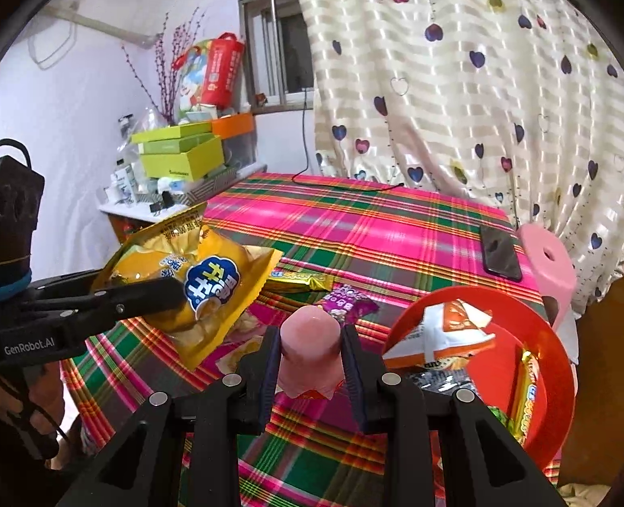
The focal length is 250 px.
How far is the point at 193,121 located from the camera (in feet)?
2.294

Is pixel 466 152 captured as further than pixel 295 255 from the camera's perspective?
Yes

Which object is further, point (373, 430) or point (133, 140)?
point (133, 140)

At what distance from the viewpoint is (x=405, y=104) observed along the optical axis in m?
0.516

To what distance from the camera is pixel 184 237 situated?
0.146m

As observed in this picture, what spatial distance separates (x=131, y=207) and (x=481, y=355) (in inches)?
40.25

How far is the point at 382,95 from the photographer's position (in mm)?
577

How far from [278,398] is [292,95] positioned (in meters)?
0.914

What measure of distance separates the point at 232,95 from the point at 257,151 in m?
0.262

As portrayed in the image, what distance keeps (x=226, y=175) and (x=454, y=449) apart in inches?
32.49

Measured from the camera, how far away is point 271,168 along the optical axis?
0.948 m

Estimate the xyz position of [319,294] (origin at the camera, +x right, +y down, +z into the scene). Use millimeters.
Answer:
(10, 52, 317)

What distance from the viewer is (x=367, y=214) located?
492 mm

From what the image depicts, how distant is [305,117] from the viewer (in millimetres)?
766

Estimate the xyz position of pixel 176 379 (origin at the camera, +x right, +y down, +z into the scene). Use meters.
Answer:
(-0.150, 0.137, 0.218)

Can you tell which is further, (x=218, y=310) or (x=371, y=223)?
(x=371, y=223)

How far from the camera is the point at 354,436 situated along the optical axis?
0.169 m

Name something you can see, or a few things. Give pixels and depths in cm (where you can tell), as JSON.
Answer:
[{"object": "red bowl", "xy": [551, 356]}, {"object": "pink jelly cup", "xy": [310, 343], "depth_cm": 10.5}, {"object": "yellow snack bar", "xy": [527, 396]}, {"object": "purple packet", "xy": [346, 303], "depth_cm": 25.5}, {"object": "black phone", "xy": [502, 251], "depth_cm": 35.2}, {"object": "pink stool", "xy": [548, 259]}]
